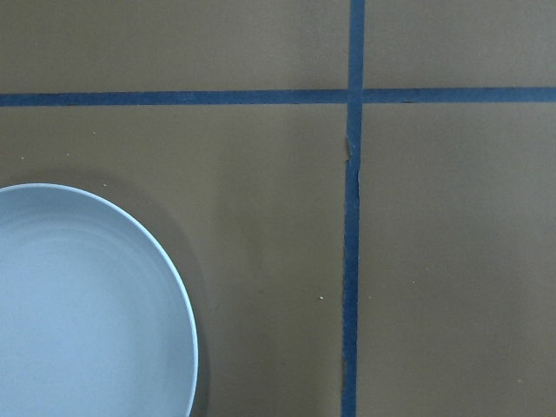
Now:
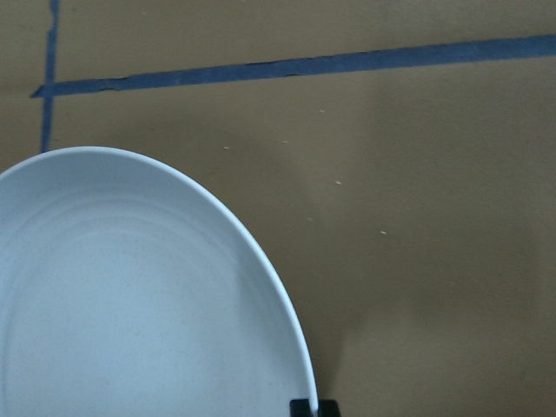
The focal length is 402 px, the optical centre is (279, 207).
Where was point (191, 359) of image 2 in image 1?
out of view
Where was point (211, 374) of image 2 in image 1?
out of view
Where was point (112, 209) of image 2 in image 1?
out of view
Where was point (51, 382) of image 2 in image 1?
out of view
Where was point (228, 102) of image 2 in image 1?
out of view
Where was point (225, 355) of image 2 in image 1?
out of view
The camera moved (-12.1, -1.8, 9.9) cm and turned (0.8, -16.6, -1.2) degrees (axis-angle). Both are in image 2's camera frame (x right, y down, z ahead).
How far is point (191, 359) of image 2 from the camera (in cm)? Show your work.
In image 1: out of view, so can't triangulate
Estimated depth ≈ 20.3 cm
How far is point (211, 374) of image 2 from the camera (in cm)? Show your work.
In image 1: out of view, so can't triangulate
Estimated depth ≈ 19.9 cm
